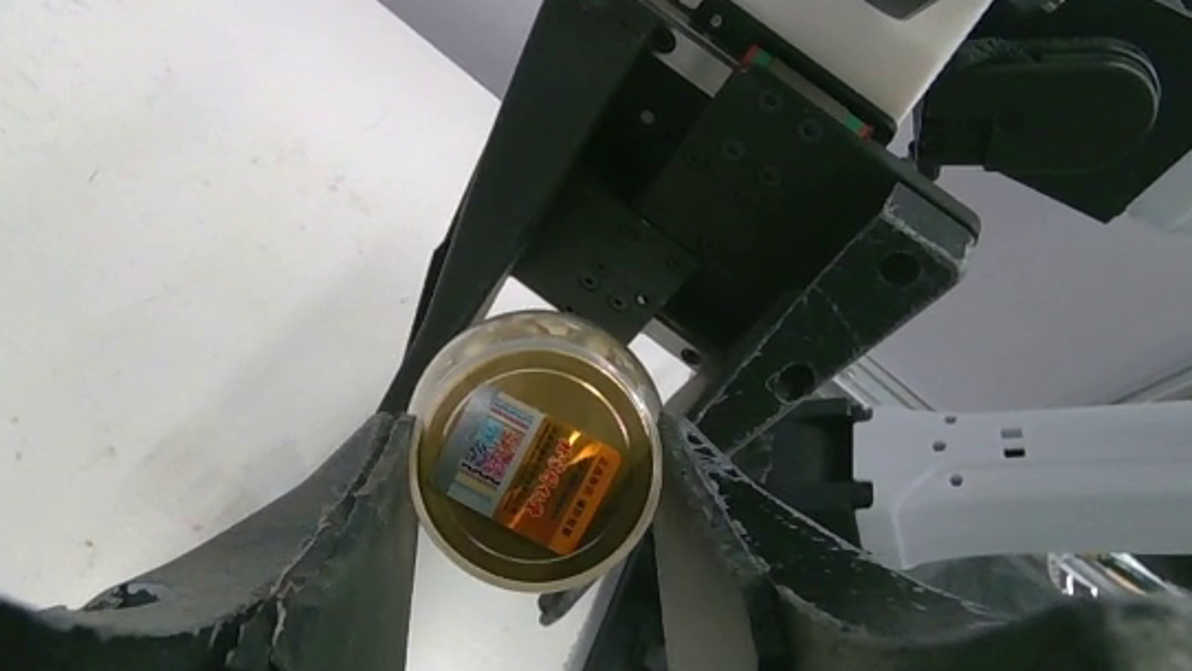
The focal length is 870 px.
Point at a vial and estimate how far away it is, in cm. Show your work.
Position in the image: (535, 447)
Opposite edges: (535, 311), (535, 590)
Apparent span = 590 - 311 = 279 px
True span ~ 4.3 cm
Depth = focal length * true span / apparent span = 870 * 4.3 / 279 = 13.4 cm
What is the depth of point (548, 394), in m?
0.132
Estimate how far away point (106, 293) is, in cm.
41.5
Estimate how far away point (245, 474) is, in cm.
40.2
